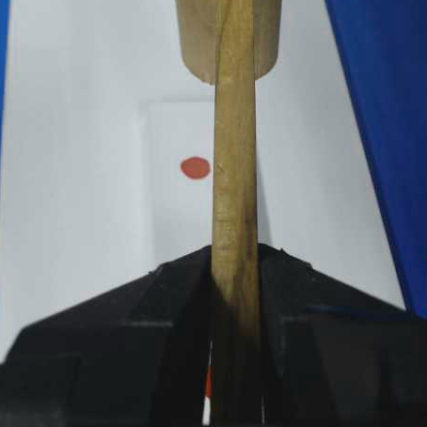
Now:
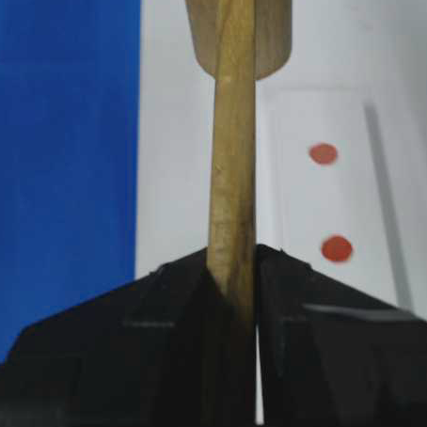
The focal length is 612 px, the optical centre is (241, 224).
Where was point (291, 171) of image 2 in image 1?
[161, 187]
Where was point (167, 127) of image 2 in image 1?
[34, 140]
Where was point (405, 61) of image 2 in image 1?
[284, 73]
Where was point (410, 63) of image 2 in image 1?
[288, 75]
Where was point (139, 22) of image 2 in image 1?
[7, 26]
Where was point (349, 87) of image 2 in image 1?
hidden
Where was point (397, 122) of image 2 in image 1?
[274, 136]
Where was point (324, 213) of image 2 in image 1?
[195, 230]
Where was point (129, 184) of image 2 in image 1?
out of view
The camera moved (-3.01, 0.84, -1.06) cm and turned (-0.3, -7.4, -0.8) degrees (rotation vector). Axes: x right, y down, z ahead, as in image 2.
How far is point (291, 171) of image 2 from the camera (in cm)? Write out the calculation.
Match in image 1: (161, 187)
Lens distortion: small
Corrected for the turn = (161, 187) rotated by (0.3, 7.4, 0.8) degrees = (241, 184)
Disparity in x = 241 − 291 = -50 px
Pixels from centre = 241 − 241 = 0 px
Depth = (focal length × move right − pixels from centre × move ahead) ÷ disparity = (612 × (-3.01) − 0 × (-1.06)) ÷ (-50) = (-1842.12 − 0) ÷ (-50) = -1842.12 ÷ (-50) = 36.8 cm
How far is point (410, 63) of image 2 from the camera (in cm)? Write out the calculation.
Match in image 1: (288, 75)
Lens distortion: small
Corrected for the turn = (288, 75) rotated by (0.3, 7.4, 0.8) degrees = (371, 70)
Disparity in x = 371 − 410 = -39 px
Pixels from centre = 371 − 241 = 130 px
Depth = (focal length × move right − pixels from centre × move ahead) ÷ disparity = (612 × (-3.01) − 130 × (-1.06)) ÷ (-39) = (-1842.12 − (-137.8)) ÷ (-39) = -1704.32 ÷ (-39) = 43.7 cm
